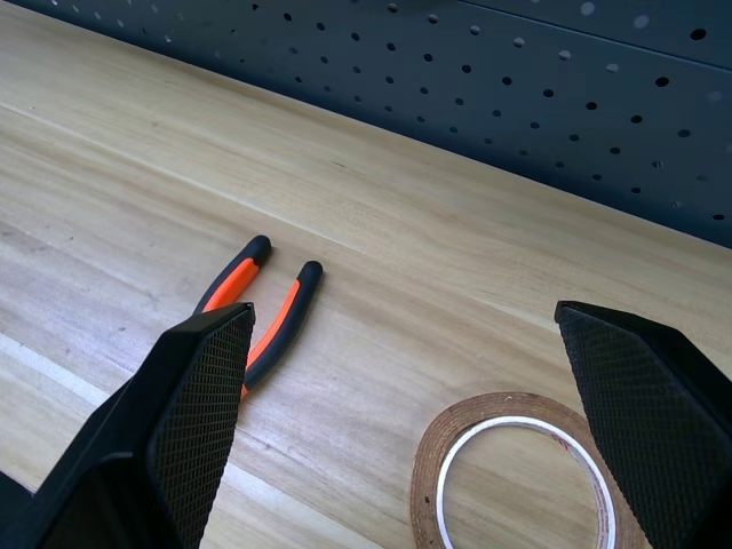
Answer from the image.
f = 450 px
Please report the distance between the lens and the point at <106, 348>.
Roughly 0.257 meters from the viewpoint.

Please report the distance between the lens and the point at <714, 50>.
Roughly 0.217 meters from the viewpoint.

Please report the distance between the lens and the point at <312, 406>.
Roughly 0.238 meters from the viewpoint.

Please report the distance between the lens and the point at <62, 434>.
Roughly 0.233 meters from the viewpoint.

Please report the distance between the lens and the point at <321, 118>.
Roughly 0.357 meters from the viewpoint.

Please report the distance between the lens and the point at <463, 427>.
Roughly 0.231 meters from the viewpoint.

